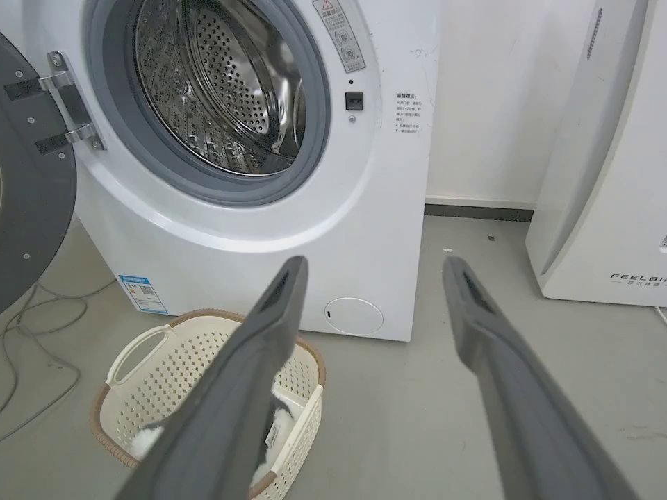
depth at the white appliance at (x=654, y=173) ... 491 mm
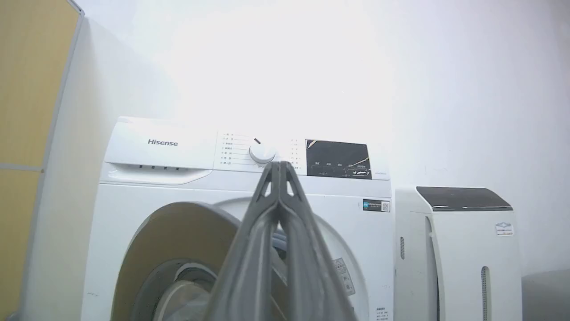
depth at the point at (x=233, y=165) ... 450 mm
